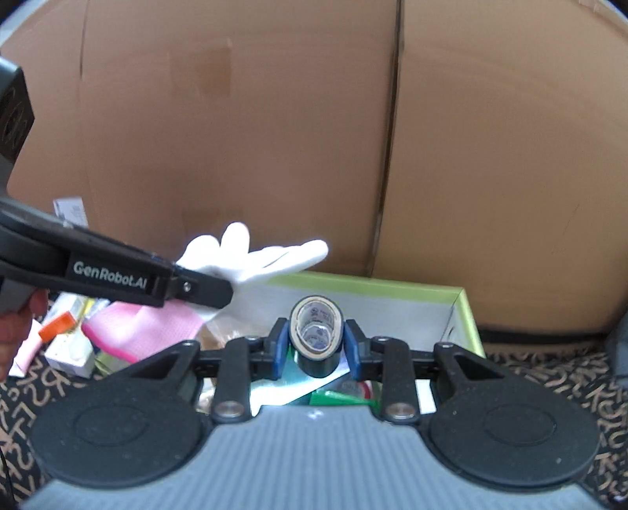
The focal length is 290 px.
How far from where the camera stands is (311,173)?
0.236 metres

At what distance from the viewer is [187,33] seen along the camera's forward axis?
7.00 inches

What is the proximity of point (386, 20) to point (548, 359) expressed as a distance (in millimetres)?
418

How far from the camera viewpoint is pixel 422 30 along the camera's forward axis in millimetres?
160

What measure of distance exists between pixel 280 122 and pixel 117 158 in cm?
17.4

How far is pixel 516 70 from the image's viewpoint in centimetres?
15.8

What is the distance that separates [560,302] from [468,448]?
1.128 ft

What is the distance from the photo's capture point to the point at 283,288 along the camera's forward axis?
269 mm

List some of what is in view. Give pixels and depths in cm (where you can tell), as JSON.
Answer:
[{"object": "green box", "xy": [463, 310], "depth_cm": 22.4}, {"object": "letter-patterned cloth", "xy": [550, 377]}]

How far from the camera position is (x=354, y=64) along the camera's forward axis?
0.617 ft

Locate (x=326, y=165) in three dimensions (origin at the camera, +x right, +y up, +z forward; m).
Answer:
(0.010, 0.074, 0.231)

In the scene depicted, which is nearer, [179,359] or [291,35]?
[179,359]

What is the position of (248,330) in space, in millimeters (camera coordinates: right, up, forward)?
(-68, -78, 291)

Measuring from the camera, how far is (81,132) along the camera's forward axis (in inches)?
8.73

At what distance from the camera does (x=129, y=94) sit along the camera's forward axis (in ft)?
0.671

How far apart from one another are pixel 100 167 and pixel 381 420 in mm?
334

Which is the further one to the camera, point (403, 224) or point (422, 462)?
point (403, 224)

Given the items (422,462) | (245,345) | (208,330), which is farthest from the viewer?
(208,330)
